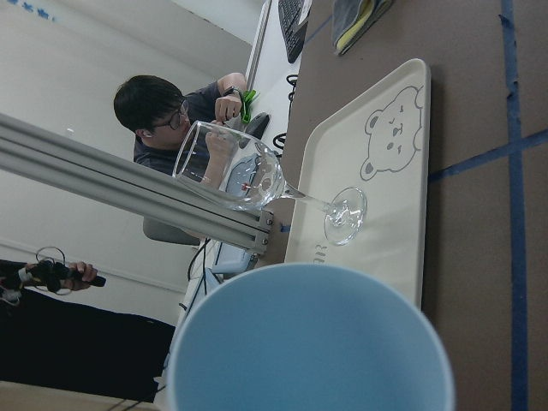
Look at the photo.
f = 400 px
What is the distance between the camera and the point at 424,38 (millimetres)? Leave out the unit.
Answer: 444
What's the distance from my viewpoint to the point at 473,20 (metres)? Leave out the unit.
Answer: 0.384
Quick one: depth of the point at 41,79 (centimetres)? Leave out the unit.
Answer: 227.3
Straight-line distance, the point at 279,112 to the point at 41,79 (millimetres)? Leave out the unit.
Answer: 1874
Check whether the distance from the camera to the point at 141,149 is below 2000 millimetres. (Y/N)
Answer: Y.
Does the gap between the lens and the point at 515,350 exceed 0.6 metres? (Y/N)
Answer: N.
